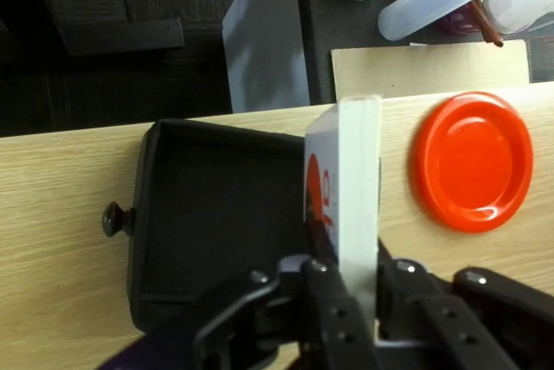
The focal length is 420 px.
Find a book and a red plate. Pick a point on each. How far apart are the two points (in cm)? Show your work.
Book: at (342, 133), depth ~ 13.1 cm
Red plate: at (472, 147), depth ~ 40.4 cm
Difference across the image ~ 17.7 cm
Depth difference = 40.4 - 13.1 = 27.3 cm
Total distance = sqrt(difference across the image**2 + depth difference**2) = sqrt(17.7**2 + 27.3**2) = 32.5 cm
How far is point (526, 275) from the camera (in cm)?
43.7
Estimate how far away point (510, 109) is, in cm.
40.5
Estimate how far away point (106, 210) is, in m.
0.28
